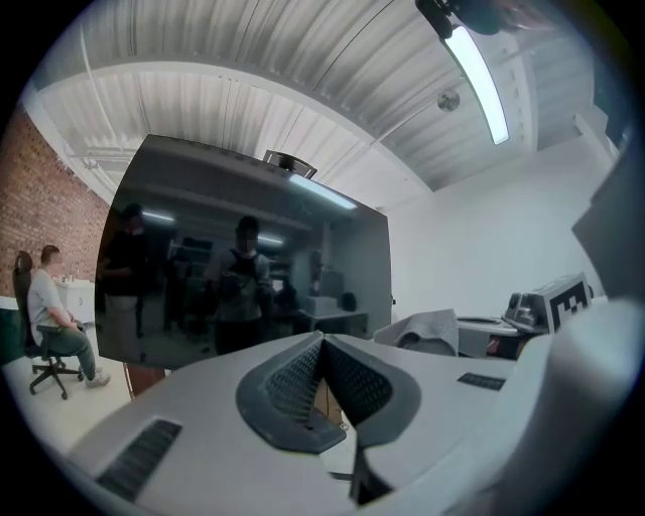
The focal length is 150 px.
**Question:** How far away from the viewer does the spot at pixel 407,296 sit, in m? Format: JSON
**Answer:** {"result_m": 2.49}

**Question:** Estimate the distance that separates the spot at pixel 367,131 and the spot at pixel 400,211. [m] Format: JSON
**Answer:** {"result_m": 1.95}

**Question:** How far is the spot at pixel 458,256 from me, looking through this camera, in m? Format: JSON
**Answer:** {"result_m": 1.86}

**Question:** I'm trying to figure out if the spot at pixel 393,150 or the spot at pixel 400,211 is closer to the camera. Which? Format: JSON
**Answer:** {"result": "spot at pixel 393,150"}

